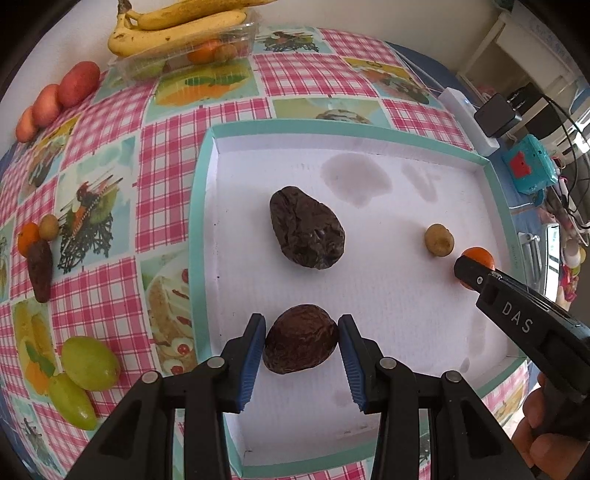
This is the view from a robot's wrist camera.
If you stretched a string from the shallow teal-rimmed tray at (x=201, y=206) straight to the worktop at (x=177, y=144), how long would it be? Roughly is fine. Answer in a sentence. The estimated distance from the worktop at (x=177, y=144) to the shallow teal-rimmed tray at (x=201, y=206) is 84 mm.
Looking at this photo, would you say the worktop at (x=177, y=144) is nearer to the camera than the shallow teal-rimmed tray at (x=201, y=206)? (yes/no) no
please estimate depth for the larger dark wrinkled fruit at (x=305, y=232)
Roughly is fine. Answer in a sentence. The camera is separated from the larger dark wrinkled fruit at (x=305, y=232) by 120 mm.
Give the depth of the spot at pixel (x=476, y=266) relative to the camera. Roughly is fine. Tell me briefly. The depth of the spot at pixel (x=476, y=266) is 127 mm.
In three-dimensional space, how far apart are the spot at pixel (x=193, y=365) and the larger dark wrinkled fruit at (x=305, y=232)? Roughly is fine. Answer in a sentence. Measured point to point, the spot at pixel (x=193, y=365) and the larger dark wrinkled fruit at (x=305, y=232) are 112 mm apart.
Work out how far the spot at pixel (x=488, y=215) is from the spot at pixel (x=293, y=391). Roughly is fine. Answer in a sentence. Between the spot at pixel (x=488, y=215) and the spot at pixel (x=293, y=391), the distance is 269 mm.
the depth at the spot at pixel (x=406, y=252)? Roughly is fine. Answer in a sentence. The spot at pixel (x=406, y=252) is at a depth of 161 mm.
